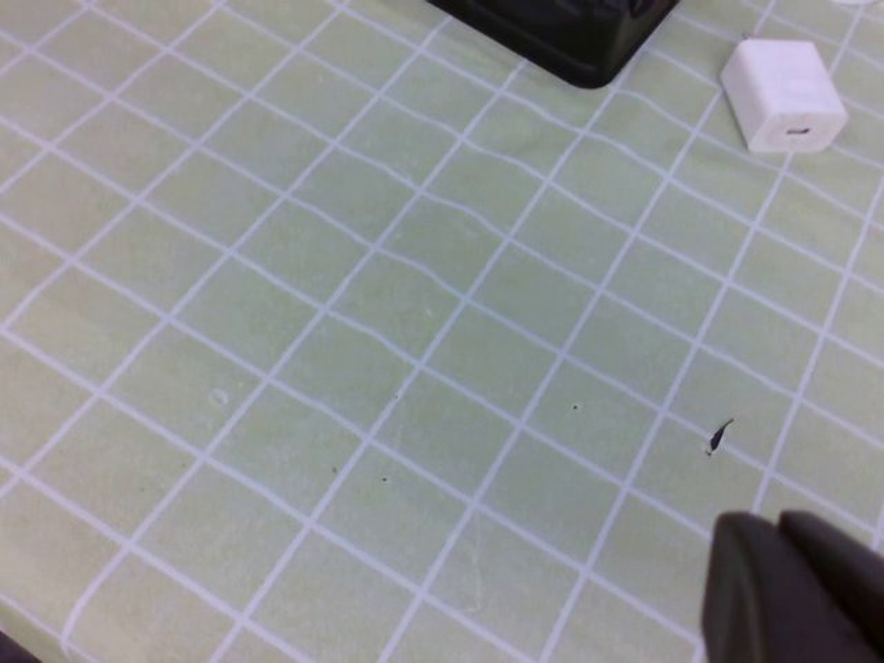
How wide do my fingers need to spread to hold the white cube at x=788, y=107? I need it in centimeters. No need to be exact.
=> approx. 5 cm
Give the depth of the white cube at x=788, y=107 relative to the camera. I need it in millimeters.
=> approx. 419 mm
